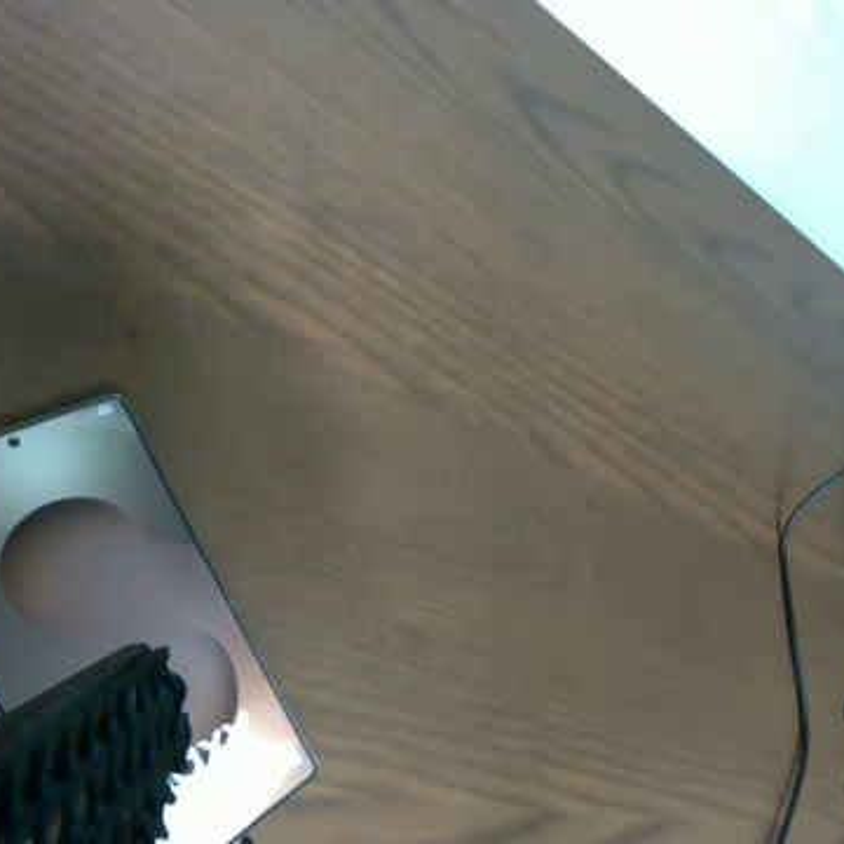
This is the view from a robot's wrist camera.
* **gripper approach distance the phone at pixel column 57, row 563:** 5 in.
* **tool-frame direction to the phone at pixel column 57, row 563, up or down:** Down.
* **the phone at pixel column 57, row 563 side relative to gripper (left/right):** Left.
